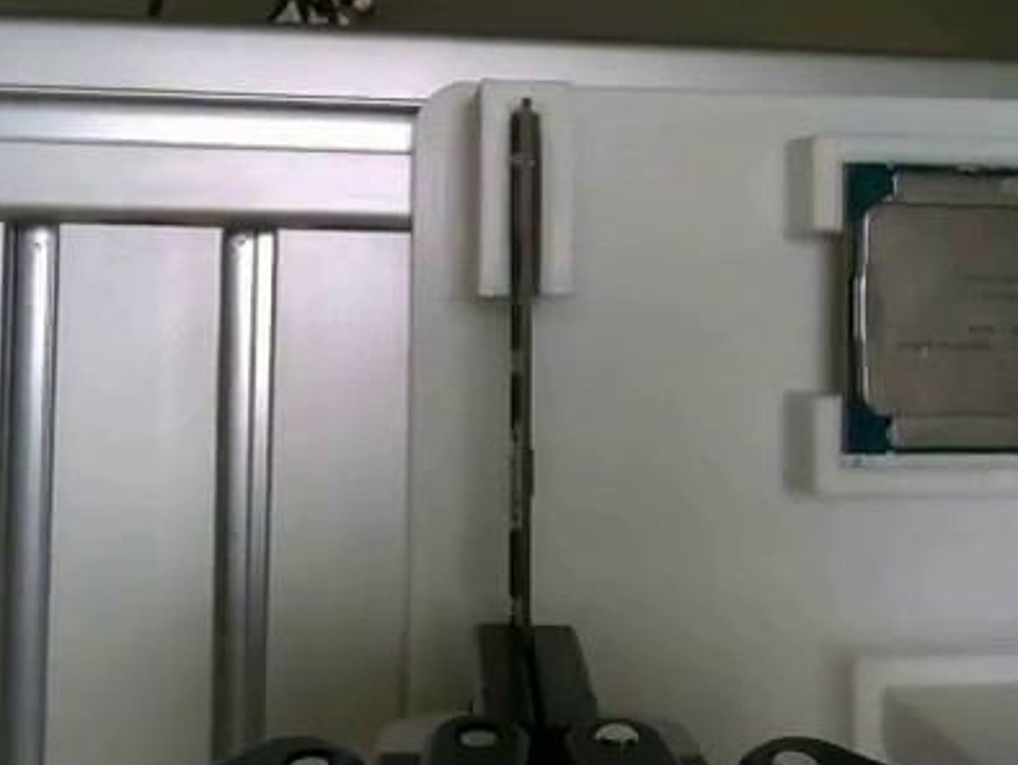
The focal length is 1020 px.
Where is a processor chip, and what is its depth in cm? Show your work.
Pixel: (965, 257)
Endpoints: (964, 452), (967, 170)
Apparent size = √((967 - 964)² + (452 - 170)²) = 282 px
True size ≈ 5.0 cm
Depth = focal length × true size / apparent size = 1020 × 5.0 / 282 = 18.1 cm
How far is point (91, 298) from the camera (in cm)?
18.8
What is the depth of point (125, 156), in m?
0.19
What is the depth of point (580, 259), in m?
0.19
